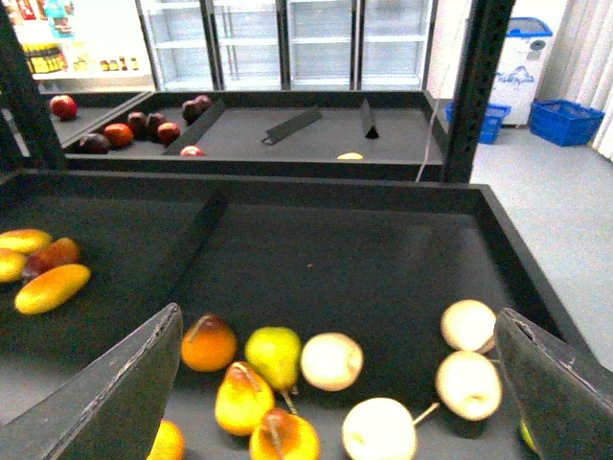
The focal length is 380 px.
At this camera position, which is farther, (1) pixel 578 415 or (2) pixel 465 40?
(2) pixel 465 40

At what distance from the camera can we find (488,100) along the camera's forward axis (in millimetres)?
791

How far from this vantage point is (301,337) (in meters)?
0.607

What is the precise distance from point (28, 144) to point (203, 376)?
89.1 cm

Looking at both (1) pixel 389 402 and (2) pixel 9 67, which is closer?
(1) pixel 389 402

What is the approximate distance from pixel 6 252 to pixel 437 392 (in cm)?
82.3

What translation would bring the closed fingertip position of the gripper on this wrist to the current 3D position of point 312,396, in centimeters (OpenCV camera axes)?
(0.0, 19.6, 41.3)

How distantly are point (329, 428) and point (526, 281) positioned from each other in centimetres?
40.9

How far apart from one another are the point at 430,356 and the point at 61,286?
642mm

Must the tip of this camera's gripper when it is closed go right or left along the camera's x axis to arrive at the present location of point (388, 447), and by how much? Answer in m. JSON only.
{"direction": "right", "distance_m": 0.077}

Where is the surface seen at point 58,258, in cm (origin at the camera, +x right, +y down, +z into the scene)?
(-49.0, 4.7, 74.6)

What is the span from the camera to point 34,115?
983 mm

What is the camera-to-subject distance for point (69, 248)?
30.47 inches

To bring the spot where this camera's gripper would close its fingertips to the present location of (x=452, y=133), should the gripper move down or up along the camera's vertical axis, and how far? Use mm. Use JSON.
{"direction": "up", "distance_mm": 248}

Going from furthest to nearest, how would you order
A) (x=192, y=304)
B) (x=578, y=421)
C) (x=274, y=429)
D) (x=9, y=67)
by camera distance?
(x=9, y=67)
(x=192, y=304)
(x=274, y=429)
(x=578, y=421)

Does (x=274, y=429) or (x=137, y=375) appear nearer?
(x=137, y=375)

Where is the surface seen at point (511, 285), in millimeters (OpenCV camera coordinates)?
(364, 91, 674)

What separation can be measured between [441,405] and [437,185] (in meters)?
0.535

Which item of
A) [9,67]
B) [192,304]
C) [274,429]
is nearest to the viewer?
[274,429]

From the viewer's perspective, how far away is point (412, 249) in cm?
79.1

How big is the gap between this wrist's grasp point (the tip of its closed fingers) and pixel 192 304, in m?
0.627

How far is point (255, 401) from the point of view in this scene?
1.474 feet

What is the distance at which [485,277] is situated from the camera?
71.3 cm

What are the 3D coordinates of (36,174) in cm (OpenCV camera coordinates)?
(-71.7, -15.7, 100.1)

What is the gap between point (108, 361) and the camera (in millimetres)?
75

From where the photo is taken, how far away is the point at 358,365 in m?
0.506

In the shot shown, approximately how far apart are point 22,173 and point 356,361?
102.3cm
